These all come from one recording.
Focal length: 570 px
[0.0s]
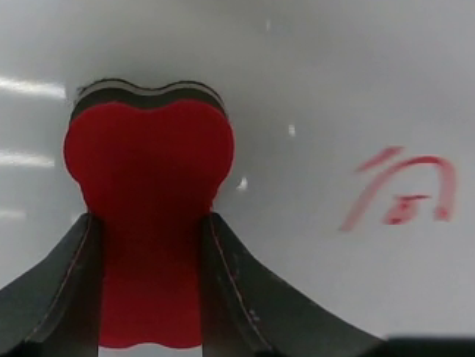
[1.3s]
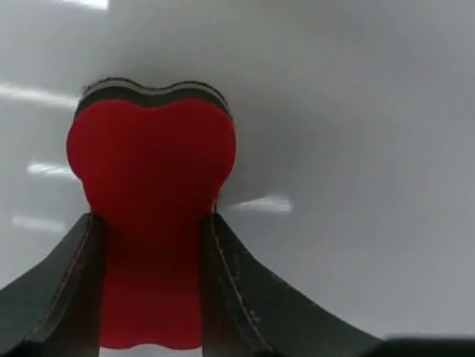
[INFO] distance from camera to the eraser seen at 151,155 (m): 0.134
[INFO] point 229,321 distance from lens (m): 0.084
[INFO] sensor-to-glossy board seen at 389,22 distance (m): 0.143
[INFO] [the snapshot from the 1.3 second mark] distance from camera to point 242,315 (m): 0.084
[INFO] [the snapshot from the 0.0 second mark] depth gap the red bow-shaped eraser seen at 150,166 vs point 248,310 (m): 0.052
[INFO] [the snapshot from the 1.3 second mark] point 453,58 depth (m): 0.146
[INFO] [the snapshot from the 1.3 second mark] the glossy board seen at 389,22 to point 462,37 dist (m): 0.017
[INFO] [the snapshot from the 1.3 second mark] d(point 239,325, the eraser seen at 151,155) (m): 0.063
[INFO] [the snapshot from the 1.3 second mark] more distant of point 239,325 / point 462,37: point 462,37
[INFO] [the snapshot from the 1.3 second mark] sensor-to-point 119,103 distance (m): 0.128
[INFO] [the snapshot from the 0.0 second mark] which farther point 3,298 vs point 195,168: point 195,168
